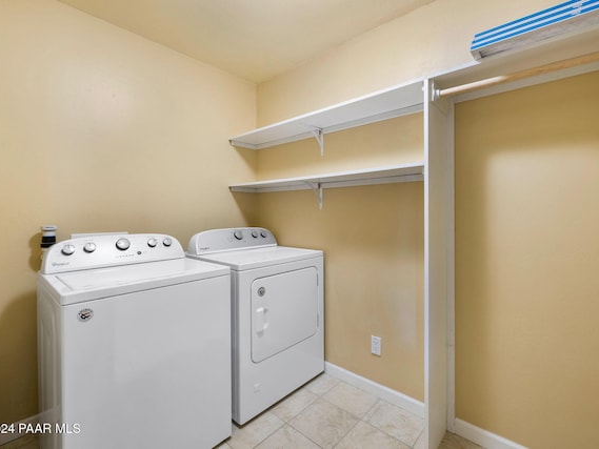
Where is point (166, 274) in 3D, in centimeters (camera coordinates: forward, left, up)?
(138, 63, -24)

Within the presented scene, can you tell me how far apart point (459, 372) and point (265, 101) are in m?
2.59

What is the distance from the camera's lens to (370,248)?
1930 millimetres

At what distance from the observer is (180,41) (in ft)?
6.88

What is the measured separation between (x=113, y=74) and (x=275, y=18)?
1129 millimetres

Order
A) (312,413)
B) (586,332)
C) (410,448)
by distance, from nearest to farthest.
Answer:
(586,332), (410,448), (312,413)

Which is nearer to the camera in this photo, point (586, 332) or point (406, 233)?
point (586, 332)

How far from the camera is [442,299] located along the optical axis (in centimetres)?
150

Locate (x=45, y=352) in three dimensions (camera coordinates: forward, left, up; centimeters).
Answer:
(139, 119, -61)

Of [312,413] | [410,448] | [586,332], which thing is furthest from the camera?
[312,413]

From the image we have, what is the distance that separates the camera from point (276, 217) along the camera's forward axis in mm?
2576

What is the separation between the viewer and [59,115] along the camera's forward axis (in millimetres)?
1743

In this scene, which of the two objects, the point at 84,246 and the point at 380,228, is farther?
the point at 380,228

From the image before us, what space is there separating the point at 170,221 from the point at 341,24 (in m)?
1.84

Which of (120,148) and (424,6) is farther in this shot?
(120,148)

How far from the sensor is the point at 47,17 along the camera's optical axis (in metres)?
1.70

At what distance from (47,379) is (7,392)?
0.55 meters

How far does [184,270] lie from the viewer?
1.48 m

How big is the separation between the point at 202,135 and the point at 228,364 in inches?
69.0

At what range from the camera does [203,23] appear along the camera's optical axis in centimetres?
189

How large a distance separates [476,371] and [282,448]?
111 centimetres

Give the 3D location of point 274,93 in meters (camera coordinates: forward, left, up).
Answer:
(2.60, 0.22, 1.20)

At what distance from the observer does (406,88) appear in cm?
143
